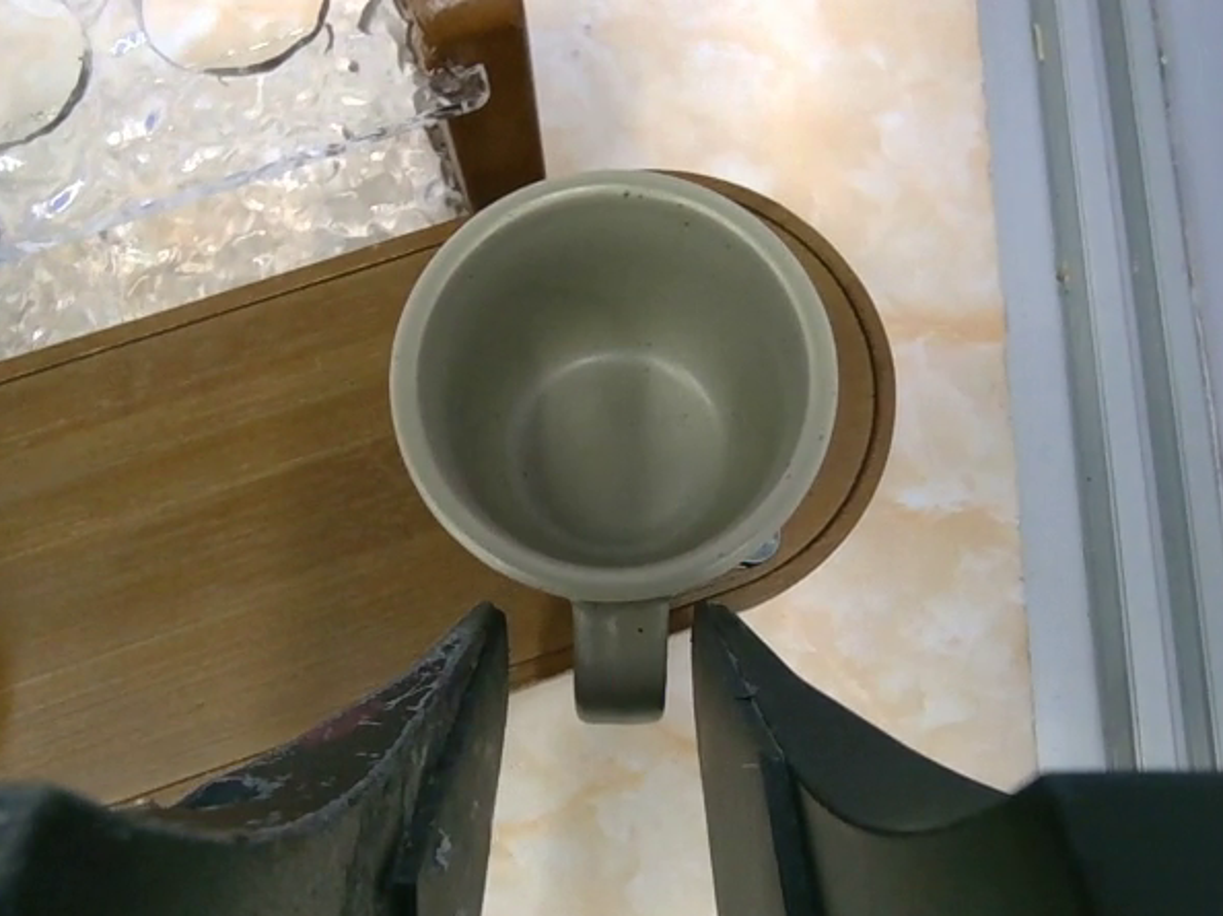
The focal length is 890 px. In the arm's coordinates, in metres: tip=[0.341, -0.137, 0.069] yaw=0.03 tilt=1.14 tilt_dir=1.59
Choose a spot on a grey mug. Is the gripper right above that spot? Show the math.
Grey mug: at (618, 379)
Spot straight below the gripper: (605, 622)
Error right in the image: about 0.002 m
Error up in the image: about 0.044 m
Image right, in the arm's axes = (cos(yaw), sin(yaw)) = (cos(0.03), sin(0.03)) = (1.000, 0.030)
Image up, in the arm's axes = (-sin(yaw), cos(yaw)) = (-0.030, 1.000)
Move = error right * image right + error up * image up = 0.002 * (1.000, 0.030) + 0.044 * (-0.030, 1.000) = (0.001, 0.044) m
Goal = tip + move = (0.341, -0.137) + (0.001, 0.044) = (0.342, -0.093) m
Distance to move = sqrt(0.001^2 + 0.044^2) = 0.044 m
Lined up (within 0.02 m)? 0.044 >= 0.02, so no
